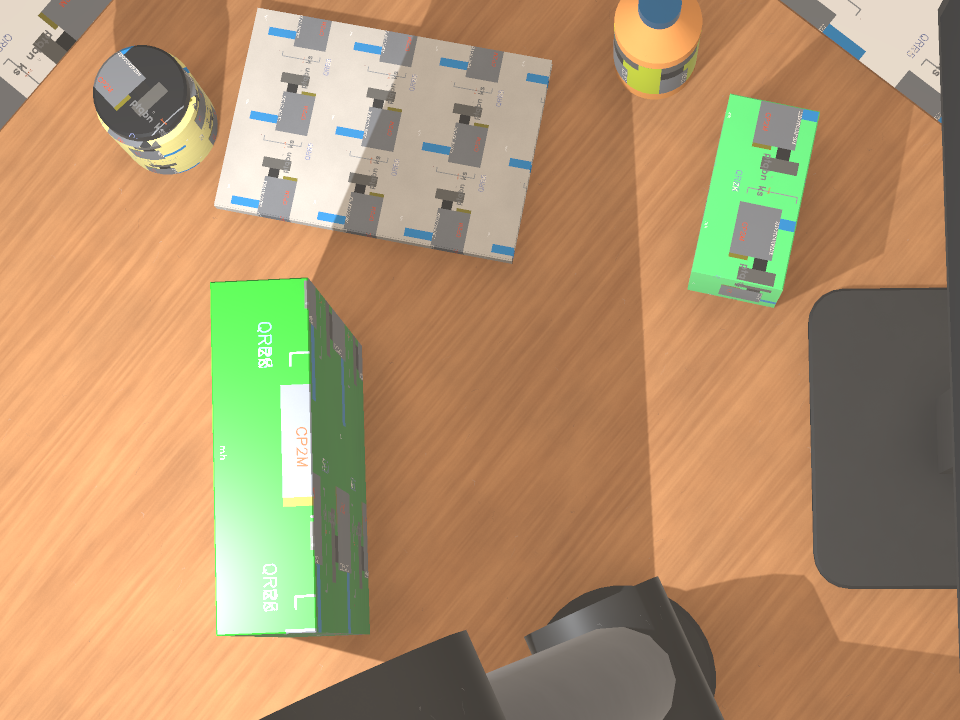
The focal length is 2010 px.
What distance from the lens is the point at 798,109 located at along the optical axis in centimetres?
143.3

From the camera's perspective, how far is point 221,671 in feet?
4.844

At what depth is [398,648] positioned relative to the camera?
1.471m

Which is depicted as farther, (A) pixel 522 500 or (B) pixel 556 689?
(A) pixel 522 500

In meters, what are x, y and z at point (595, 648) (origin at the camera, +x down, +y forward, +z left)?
(0.165, 1.150, -0.066)

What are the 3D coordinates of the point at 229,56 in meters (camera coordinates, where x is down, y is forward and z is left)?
(-0.233, 1.542, 0.192)

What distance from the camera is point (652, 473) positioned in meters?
1.479

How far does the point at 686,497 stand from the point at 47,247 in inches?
20.42

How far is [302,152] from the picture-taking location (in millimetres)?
1516

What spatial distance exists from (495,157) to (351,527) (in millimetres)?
309

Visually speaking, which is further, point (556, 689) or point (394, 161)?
point (394, 161)

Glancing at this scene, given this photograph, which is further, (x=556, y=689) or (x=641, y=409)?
(x=641, y=409)

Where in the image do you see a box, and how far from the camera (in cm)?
(287, 463), 120.7 cm

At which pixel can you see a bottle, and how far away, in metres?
[656, 45], 1.412 metres

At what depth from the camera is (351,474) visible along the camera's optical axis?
1.402m

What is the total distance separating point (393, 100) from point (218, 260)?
17.9cm

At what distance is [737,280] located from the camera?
1419mm

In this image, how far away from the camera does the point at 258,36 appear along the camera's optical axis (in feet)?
5.023

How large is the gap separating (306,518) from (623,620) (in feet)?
0.803
